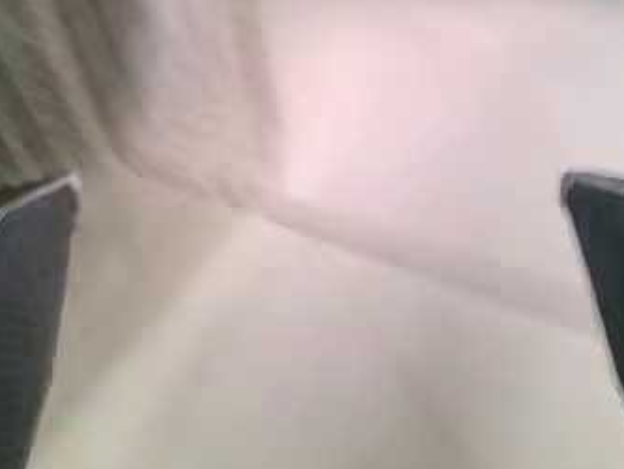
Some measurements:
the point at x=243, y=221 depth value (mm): 332
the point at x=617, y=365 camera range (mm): 94
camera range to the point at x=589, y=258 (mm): 100
